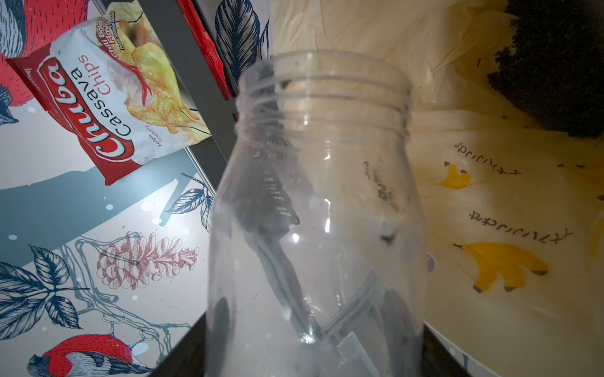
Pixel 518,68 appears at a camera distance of 26.7 cm.
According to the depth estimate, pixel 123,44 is 23.1 cm from the camera.
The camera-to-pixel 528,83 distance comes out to 26.4 cm.
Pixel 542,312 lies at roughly 13.1 cm from the camera.
